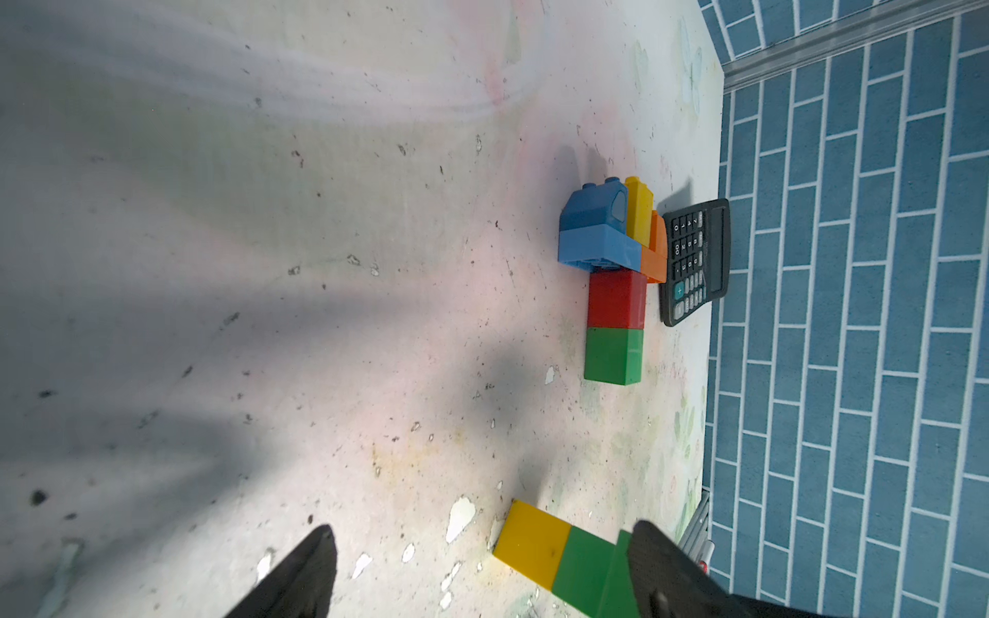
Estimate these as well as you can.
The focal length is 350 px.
<question>If the wrist camera rolled 180 degrees about its lens axis, on which side of the calculator seen at (698,226) would the yellow brick seen at (533,537) appear, right or left?</question>
<answer>Right</answer>
<question>A gripper starting at the camera moves straight at a fixed speed. Which of the small green brick seen at (613,355) or the calculator seen at (698,226) takes less time to reach?</question>
<answer>The small green brick</answer>
<question>If I nudge the calculator seen at (698,226) horizontally to increase its separation from the gripper, does it move left or right?</question>
<answer>Right</answer>
